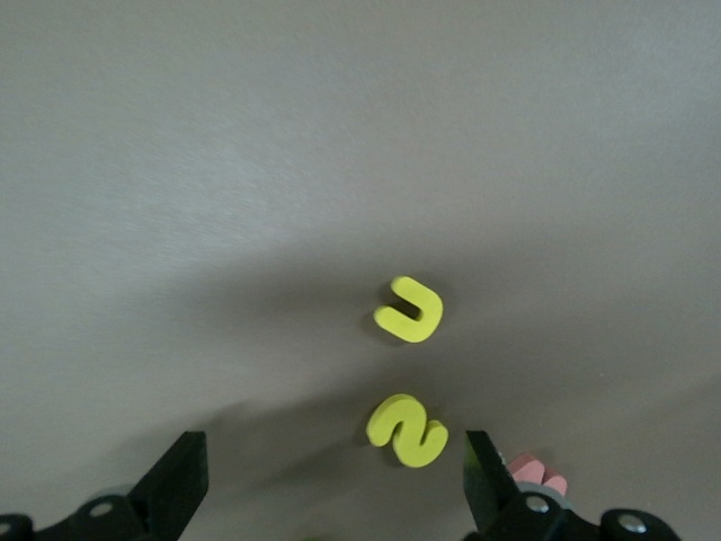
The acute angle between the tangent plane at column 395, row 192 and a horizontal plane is 0°.
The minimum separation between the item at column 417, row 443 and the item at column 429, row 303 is 23 millimeters.
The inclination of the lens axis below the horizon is 81°.
